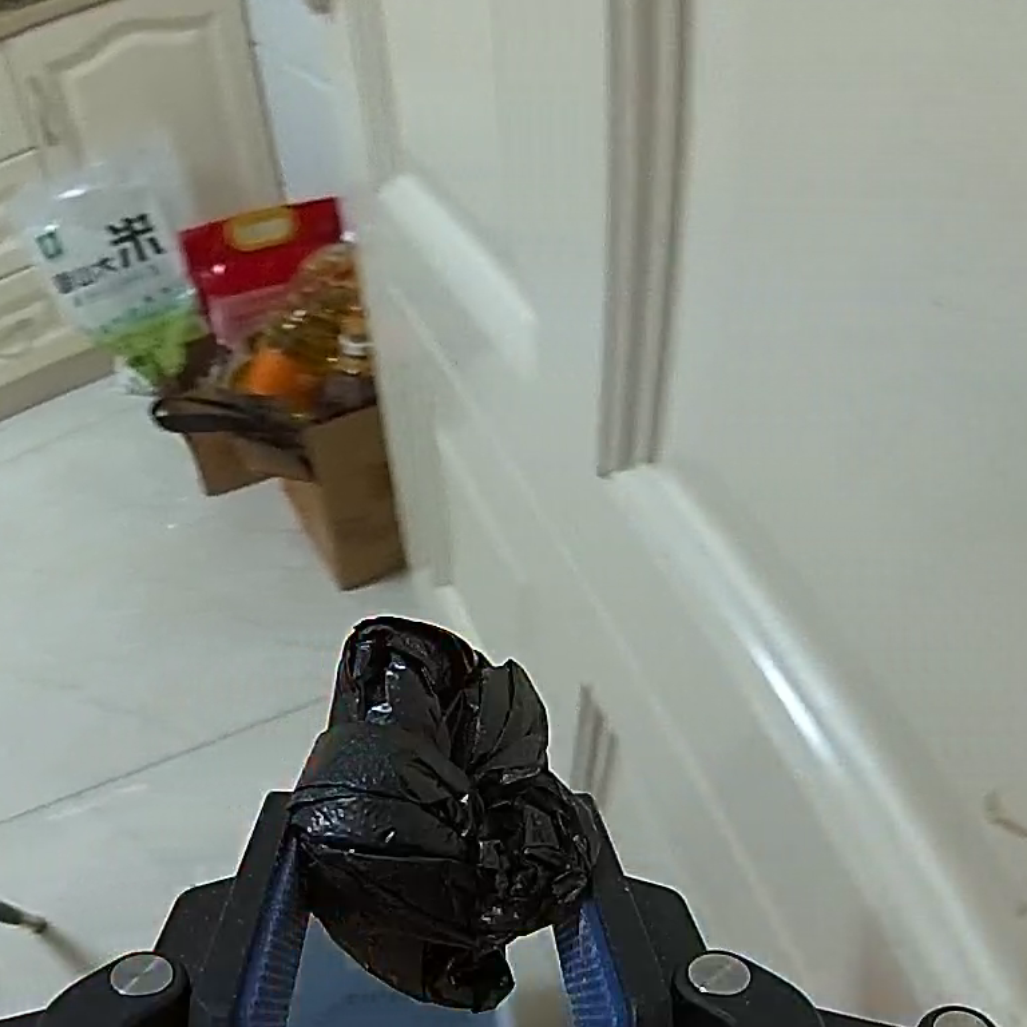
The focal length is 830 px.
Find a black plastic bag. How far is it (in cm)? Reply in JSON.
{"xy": [441, 840], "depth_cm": 10.1}
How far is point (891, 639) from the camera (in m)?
0.185
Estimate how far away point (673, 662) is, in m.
0.295
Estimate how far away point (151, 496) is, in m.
1.352
